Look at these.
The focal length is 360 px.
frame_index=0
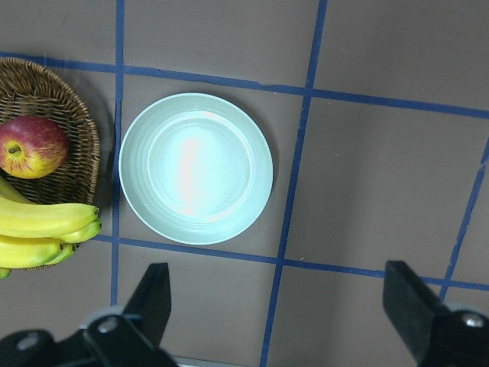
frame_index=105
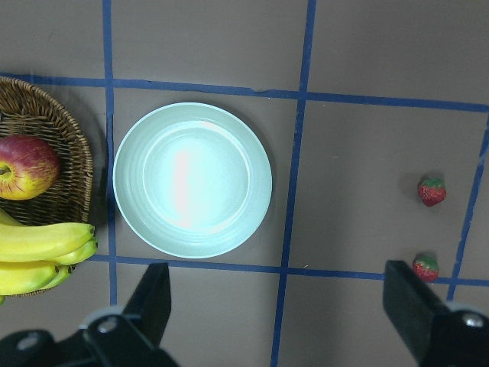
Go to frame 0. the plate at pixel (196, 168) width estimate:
20 cm.
